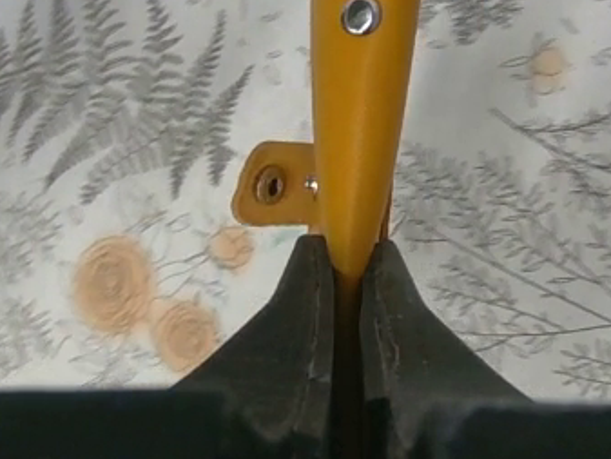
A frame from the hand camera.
Out of the spot at pixel (176, 374) and the holder at (365, 78), closest to the camera is the holder at (365, 78).
The camera is separated from the spot at pixel (483, 48) by 27 centimeters.
The camera sees the spot at pixel (111, 356) at a depth of 33 centimeters.
Of the spot at pixel (260, 198) and the spot at pixel (350, 296), the one nearer the lens is the spot at pixel (350, 296).
The spot at pixel (149, 322) lies at roughly 32 centimeters from the camera.
From the viewpoint of this photo, the spot at pixel (314, 278) is 12 centimeters away.
Going straight from the spot at pixel (314, 278) to the holder at (365, 78) covers 3 centimeters.
